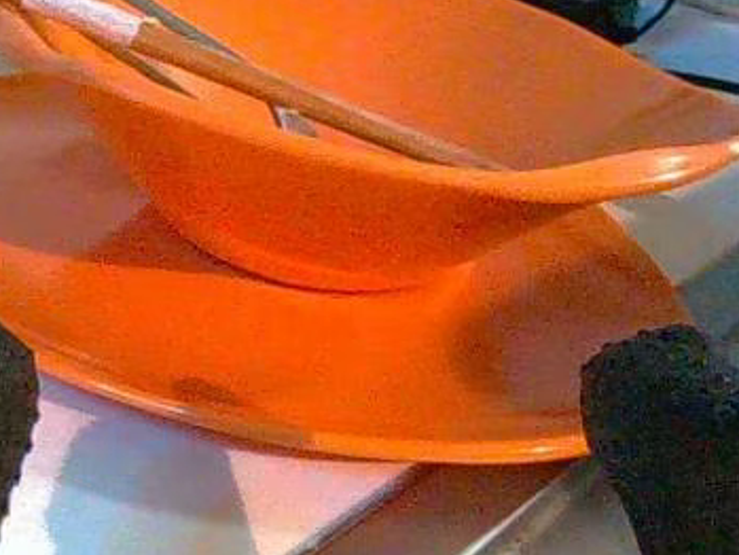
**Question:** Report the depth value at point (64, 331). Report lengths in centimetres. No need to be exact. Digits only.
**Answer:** 17

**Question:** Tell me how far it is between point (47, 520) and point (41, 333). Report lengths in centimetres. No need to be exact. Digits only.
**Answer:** 4

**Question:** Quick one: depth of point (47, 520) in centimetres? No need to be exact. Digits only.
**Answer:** 14

